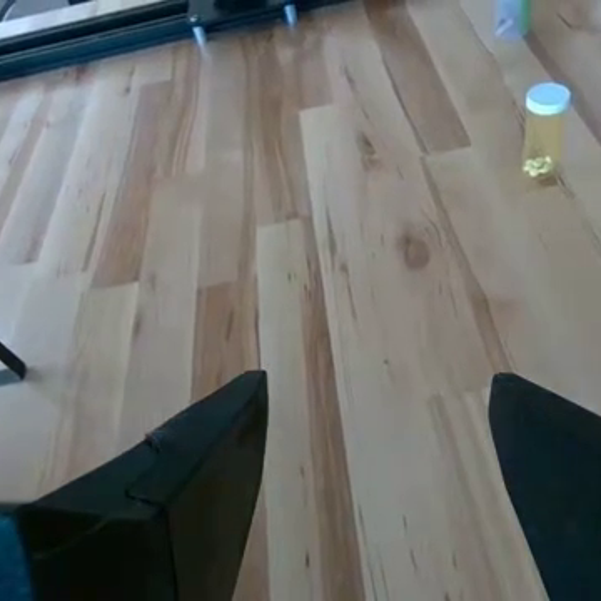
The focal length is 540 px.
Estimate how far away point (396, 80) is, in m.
0.502
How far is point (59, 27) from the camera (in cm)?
66.7
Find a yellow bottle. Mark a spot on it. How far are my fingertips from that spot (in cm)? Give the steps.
Where the fingertips would meet: pixel (390, 399), depth ≈ 11.0 cm
Yellow bottle: pixel (546, 97), depth ≈ 34.9 cm
Forward = object depth - fingertip depth = 34.9 - 11.0 = 23.9 cm
Right of the fingertips ≈ 12.4 cm
Down from the fingertips ≈ -15.4 cm
Total distance = √(forward² + right² + down²) = √(23.9² + 12.4² + (-15.4)²) = 31.0 cm
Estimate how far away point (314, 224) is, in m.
0.401
